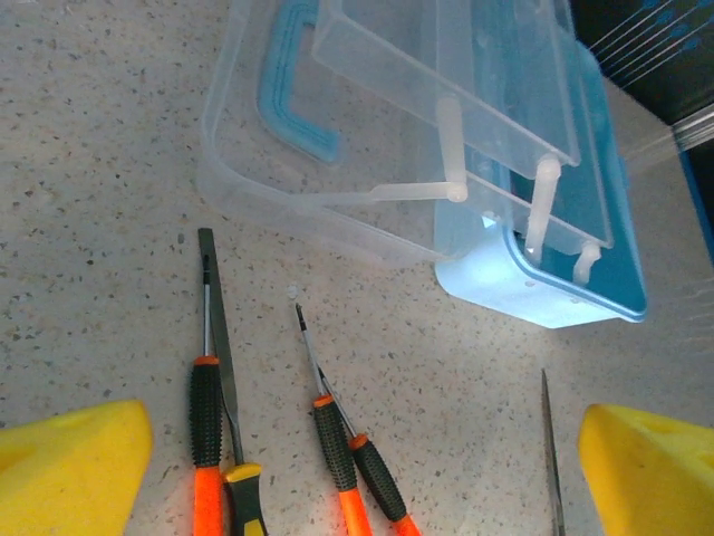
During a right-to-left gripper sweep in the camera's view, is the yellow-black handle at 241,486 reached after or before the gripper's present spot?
after
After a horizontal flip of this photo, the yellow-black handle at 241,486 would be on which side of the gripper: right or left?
right
